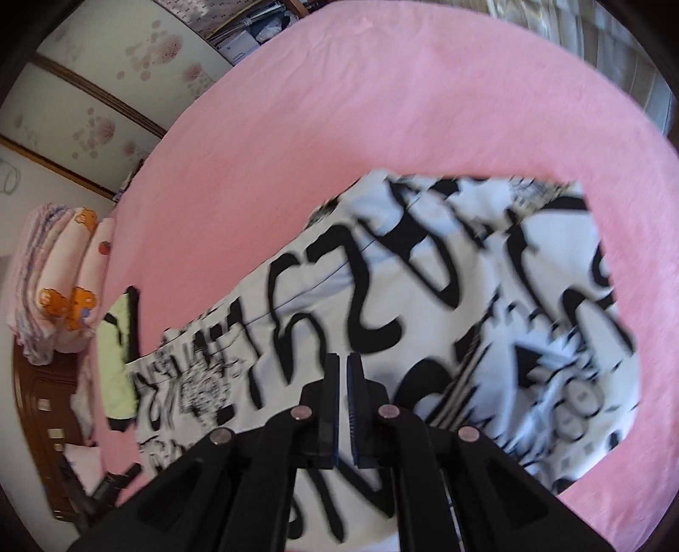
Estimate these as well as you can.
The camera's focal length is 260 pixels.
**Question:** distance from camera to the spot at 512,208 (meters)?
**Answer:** 0.153m

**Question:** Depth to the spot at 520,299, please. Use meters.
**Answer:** 0.135m

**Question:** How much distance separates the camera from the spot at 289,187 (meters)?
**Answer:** 0.288m

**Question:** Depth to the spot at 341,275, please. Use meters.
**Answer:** 0.204m

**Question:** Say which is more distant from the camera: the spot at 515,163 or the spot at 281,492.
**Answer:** the spot at 515,163

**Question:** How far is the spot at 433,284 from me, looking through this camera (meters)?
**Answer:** 0.169m

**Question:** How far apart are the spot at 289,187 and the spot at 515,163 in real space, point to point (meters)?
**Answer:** 0.244m

